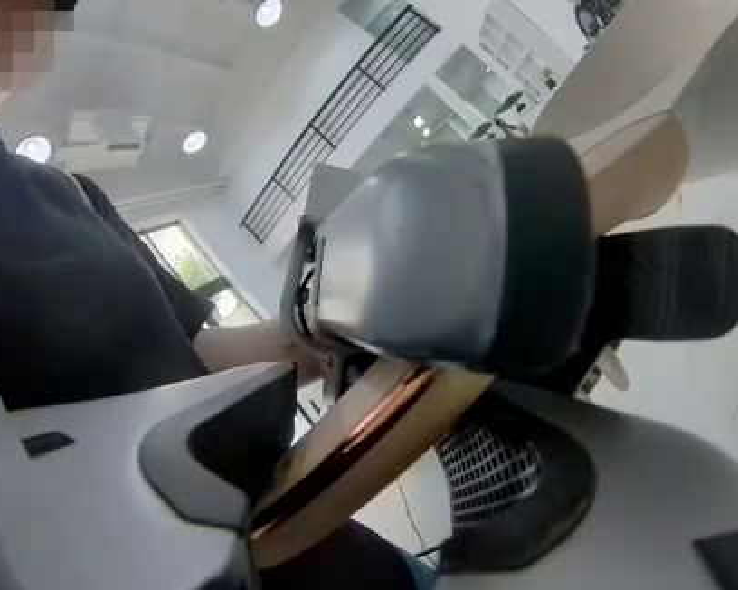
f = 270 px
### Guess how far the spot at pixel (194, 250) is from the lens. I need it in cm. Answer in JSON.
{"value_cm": 555.8}

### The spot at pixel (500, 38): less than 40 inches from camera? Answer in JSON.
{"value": false}

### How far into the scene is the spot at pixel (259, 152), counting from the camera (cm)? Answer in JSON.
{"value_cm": 543.5}

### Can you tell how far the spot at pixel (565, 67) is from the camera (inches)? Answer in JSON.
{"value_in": 70.7}

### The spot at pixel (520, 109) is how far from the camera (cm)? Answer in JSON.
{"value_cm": 304.3}

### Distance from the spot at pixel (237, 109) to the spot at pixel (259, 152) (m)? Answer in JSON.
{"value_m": 1.232}

